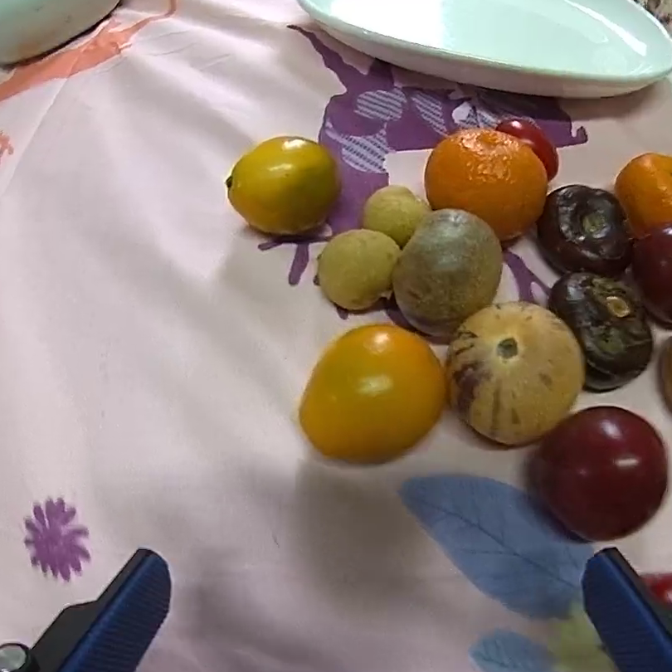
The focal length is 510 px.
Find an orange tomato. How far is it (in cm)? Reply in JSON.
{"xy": [372, 398], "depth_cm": 13.5}
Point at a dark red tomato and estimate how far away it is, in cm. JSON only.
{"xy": [520, 129], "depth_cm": 19.0}
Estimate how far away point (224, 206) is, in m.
0.197
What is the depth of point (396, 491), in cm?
15.5
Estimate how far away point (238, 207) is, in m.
0.174
